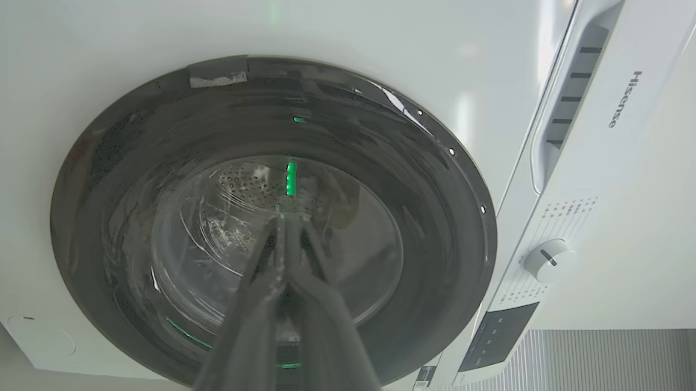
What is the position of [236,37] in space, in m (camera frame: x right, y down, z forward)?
(-0.083, -0.119, 0.267)

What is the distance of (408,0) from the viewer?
26.6 cm

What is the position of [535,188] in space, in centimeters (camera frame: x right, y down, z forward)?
(17.6, -0.7, 37.2)

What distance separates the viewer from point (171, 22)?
258 millimetres

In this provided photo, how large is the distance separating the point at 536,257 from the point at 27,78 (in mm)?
520

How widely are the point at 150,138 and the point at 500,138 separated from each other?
296mm

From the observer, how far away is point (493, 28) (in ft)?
0.93

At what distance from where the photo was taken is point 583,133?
1.130 feet

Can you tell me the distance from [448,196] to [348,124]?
4.48 inches

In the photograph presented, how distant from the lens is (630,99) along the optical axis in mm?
329

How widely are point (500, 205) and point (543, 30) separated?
156mm

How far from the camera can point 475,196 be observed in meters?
0.34

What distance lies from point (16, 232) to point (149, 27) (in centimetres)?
28.7

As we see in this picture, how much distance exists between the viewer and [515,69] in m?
0.30

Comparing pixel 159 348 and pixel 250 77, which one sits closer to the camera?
pixel 250 77

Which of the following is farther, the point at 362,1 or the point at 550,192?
the point at 550,192

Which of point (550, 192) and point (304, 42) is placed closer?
point (304, 42)

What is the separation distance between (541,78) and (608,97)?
0.06 metres

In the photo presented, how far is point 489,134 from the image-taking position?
33.0cm

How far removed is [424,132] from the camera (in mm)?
300

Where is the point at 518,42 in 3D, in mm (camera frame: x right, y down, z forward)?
(126, -114, 291)
